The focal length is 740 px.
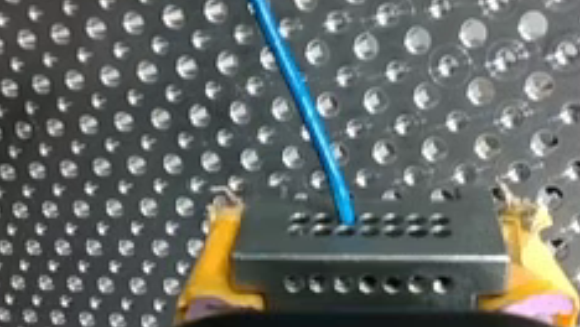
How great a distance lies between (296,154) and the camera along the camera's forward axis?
30.8cm

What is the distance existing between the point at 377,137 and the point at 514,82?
0.056 meters

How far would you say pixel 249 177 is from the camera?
31.9cm

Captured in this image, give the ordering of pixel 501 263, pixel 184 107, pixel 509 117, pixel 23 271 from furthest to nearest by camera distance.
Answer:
pixel 23 271, pixel 184 107, pixel 509 117, pixel 501 263

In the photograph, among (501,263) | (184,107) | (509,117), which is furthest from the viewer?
(184,107)

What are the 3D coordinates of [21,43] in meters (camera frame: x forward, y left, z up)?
(0.356, 0.120, 0.054)

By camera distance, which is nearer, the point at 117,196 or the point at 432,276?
the point at 432,276

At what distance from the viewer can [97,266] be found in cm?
38.1

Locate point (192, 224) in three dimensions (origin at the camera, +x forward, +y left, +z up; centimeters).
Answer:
(34.4, 4.4, -2.8)

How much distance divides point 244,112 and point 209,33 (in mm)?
34

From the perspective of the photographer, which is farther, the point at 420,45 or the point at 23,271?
the point at 23,271

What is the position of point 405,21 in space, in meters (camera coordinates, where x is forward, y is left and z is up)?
(0.263, -0.041, 0.050)

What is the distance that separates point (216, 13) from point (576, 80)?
0.142 m

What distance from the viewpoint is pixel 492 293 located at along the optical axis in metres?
0.107

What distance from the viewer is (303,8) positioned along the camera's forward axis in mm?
282

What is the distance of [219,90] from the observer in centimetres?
31.6

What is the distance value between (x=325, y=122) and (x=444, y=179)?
0.169 ft

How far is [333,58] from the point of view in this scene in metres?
0.281

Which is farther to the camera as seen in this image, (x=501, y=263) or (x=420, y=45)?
(x=420, y=45)

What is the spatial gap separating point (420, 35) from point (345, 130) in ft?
0.157

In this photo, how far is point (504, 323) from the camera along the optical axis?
8.5 cm

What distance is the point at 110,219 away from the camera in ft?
1.203

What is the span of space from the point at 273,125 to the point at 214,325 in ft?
0.721
